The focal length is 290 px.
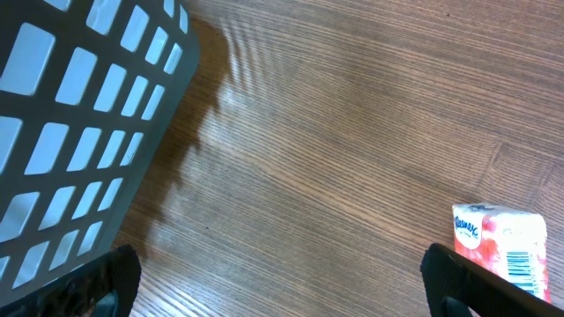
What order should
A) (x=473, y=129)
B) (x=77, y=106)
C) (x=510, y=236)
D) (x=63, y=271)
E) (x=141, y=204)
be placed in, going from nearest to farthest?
1. (x=77, y=106)
2. (x=510, y=236)
3. (x=63, y=271)
4. (x=473, y=129)
5. (x=141, y=204)

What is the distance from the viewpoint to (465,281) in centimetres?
7.4

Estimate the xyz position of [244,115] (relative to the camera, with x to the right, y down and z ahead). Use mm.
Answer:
(-33, -37, 245)

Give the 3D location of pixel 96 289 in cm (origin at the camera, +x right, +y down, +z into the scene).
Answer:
(-4.9, 3.4, 7.4)

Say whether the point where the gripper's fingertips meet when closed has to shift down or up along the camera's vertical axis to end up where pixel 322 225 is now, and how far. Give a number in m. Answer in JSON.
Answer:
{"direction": "down", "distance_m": 0.020}

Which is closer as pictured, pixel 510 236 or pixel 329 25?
pixel 510 236

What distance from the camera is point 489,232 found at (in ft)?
0.55

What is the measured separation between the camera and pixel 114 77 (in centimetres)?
15.4

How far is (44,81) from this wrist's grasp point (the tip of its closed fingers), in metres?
0.12

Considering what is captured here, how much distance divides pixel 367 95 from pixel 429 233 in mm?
117

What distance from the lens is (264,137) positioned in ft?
0.79

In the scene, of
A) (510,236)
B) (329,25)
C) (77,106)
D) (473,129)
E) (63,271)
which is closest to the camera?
(77,106)

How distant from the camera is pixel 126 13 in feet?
0.47

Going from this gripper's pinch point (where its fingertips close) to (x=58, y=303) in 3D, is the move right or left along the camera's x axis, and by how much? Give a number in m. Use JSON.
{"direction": "left", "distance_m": 0.049}

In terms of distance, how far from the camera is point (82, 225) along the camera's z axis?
0.19 m

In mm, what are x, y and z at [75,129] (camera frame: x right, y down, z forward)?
(-106, -15, 144)

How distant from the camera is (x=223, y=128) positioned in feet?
0.81

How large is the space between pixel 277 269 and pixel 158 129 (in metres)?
0.15

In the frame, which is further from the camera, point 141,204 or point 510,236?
point 141,204

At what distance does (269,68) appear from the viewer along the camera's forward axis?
242 mm

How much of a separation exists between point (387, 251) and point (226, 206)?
0.14m

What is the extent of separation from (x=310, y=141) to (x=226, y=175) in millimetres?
77

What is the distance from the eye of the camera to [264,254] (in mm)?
238

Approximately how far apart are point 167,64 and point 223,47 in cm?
6.8

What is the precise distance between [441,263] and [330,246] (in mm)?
150

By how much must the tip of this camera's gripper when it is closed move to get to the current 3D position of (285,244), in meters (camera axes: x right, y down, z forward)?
(0.004, 0.036, 0.140)
